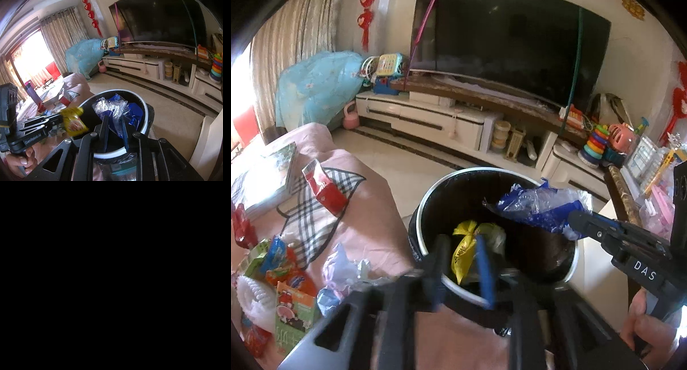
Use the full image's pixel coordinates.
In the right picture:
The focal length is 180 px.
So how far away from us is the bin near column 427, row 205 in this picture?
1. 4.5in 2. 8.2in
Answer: 2.
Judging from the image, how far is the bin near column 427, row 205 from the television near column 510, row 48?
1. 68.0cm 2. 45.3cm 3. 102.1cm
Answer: 3.
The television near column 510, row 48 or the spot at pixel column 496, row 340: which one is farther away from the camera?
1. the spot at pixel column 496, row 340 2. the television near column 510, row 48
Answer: 2.
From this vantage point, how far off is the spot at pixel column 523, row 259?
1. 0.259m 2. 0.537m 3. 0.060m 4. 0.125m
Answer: 1.
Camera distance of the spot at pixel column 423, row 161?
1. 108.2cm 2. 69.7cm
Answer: 1.
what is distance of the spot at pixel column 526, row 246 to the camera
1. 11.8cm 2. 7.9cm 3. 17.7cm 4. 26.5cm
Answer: 4.
